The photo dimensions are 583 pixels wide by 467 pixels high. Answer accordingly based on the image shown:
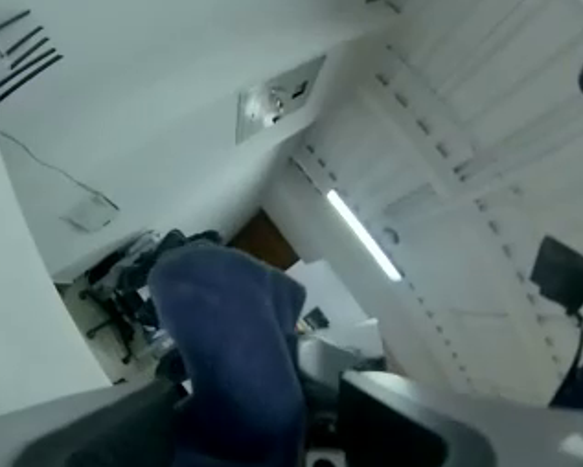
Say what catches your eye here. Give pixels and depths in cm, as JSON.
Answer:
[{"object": "cloth", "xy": [232, 401], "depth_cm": 7.4}]

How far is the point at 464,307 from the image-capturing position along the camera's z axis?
9.226 ft

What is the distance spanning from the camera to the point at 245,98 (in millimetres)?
1261

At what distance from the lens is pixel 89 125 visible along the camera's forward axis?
0.86m

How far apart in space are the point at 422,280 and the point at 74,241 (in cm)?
339.9

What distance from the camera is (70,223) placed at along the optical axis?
3.443ft

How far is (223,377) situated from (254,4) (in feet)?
4.54

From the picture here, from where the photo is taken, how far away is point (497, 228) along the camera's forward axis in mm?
1979

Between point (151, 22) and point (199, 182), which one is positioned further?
point (199, 182)

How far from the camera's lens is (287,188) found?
13.362ft

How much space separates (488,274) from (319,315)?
8.240 feet

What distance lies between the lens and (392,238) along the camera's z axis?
2.50 m

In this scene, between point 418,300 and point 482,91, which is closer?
point 482,91

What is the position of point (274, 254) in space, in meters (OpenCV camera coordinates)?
(-0.263, 0.346, 4.511)

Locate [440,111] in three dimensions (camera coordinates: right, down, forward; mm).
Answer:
(1082, -869, 1834)

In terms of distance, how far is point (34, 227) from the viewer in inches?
34.18

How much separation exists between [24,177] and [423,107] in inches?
93.52
